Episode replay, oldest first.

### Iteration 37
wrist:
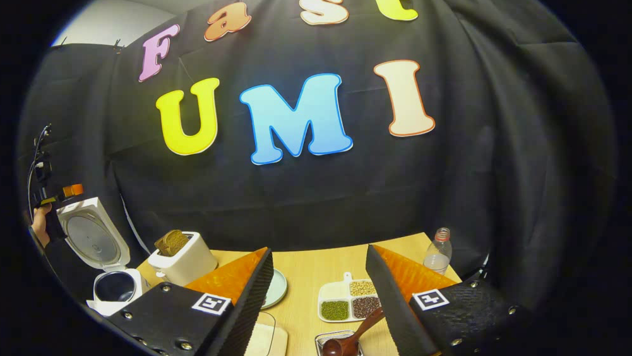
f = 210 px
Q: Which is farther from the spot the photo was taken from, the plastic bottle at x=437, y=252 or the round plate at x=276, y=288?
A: The round plate

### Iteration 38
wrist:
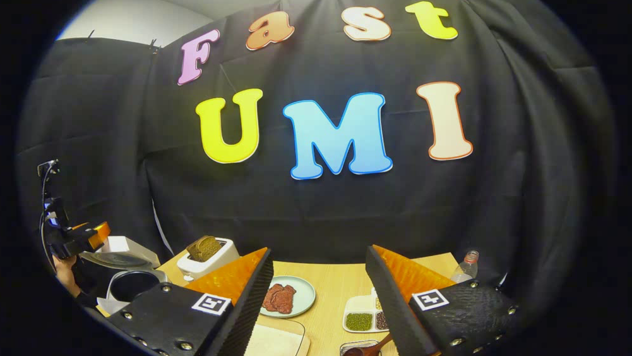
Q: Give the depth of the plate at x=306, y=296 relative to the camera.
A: 20.6 inches
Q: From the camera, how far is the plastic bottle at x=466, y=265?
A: 12.0 inches
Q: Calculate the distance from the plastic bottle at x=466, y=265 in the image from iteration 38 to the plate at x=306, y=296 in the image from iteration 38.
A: 17.8 inches
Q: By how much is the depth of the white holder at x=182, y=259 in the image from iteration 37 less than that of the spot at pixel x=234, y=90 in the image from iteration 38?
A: 9.9 inches
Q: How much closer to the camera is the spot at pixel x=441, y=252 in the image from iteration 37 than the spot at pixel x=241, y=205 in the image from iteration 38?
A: 18.4 inches
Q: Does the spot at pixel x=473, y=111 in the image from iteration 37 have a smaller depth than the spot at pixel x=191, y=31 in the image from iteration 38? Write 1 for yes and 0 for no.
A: 1
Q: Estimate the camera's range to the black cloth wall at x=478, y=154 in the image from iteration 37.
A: 22.4 inches
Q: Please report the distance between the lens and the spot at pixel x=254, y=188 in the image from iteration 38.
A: 30.5 inches
